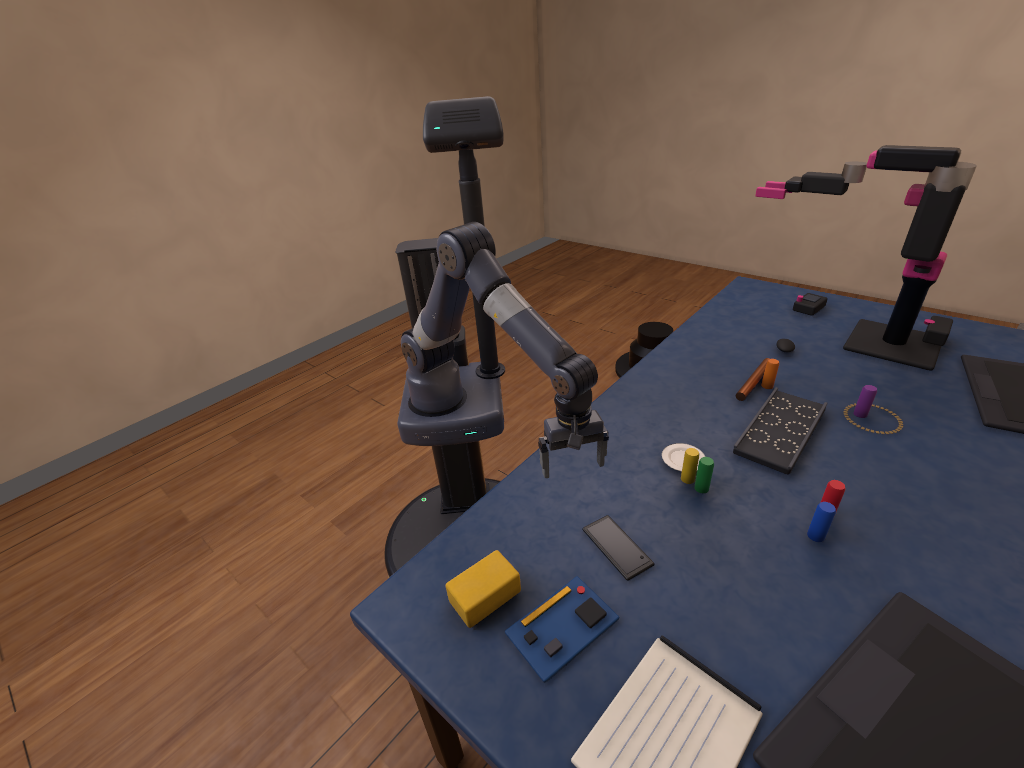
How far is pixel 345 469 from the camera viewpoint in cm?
251.0

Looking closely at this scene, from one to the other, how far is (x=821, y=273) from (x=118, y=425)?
487.0 cm

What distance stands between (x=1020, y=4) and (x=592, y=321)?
9.131 ft

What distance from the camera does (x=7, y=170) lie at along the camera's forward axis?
2.27m

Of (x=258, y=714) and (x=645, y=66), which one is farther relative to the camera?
(x=645, y=66)

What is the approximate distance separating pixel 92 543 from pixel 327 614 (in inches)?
49.04

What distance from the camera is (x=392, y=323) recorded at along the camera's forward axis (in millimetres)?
3877

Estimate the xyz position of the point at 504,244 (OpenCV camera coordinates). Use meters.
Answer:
(-0.074, -1.383, 4.961)

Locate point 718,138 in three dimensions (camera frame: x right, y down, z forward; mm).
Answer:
(1591, -1892, 3854)

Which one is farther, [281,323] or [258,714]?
[281,323]

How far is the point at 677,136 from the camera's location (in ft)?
13.27

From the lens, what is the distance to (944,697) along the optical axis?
0.79m

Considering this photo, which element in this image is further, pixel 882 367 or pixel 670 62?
pixel 670 62

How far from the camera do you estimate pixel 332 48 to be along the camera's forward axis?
3161mm

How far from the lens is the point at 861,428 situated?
4.461ft

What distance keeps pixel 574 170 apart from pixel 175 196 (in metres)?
3.35

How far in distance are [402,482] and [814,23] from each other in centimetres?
378.2

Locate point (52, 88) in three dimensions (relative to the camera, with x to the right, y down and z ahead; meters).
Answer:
(-2.110, -1.357, 2.297)

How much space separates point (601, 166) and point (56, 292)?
4.05 meters

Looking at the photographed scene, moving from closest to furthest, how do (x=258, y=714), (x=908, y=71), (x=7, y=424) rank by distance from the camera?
(x=258, y=714)
(x=7, y=424)
(x=908, y=71)

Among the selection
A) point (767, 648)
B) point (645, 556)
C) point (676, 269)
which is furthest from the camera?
point (676, 269)

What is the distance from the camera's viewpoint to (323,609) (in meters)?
1.87

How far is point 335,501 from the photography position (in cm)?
233.0
